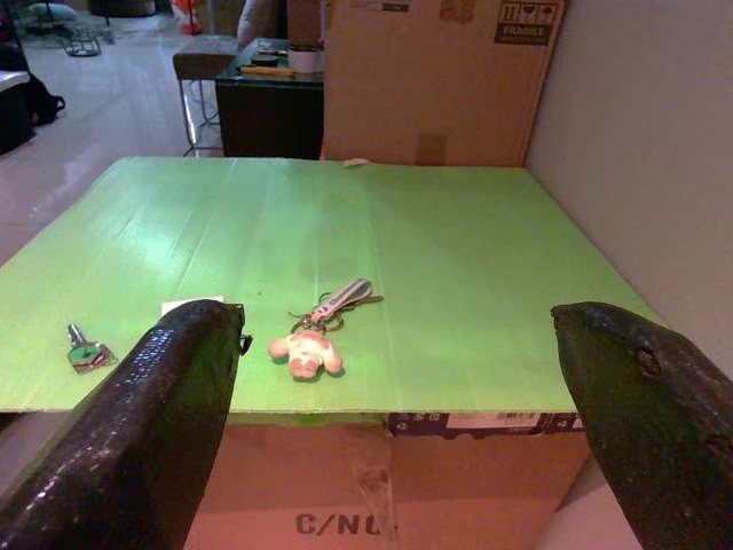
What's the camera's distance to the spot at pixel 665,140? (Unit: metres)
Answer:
0.434m
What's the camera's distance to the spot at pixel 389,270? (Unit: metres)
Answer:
0.470m
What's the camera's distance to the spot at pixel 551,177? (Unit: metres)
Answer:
0.656m
